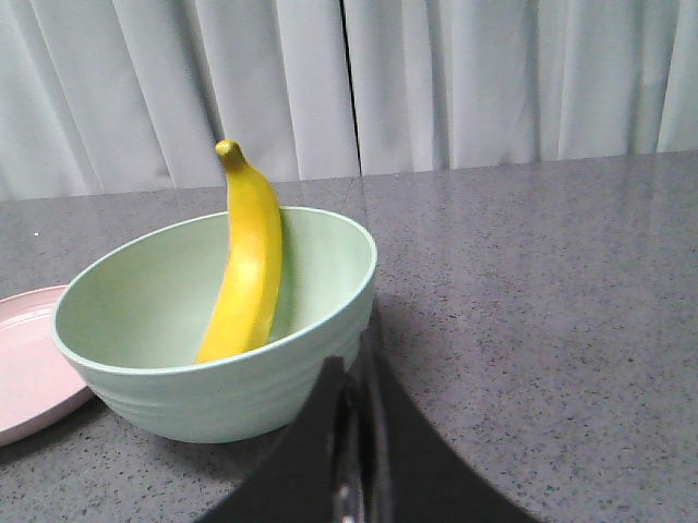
The distance from the camera to the spot at (288,351) is 26.0 cm.
Measured from the camera, the spot at (635,59) is 64.9 cm away.
Straight-line distance, the spot at (635,59) to the spot at (288,351): 60.7 cm.
From the lens, the spot at (299,448) is about 7.8 cm away.
The range offset of the spot at (664,149) beyond the spot at (320,376) is 59.8 cm.
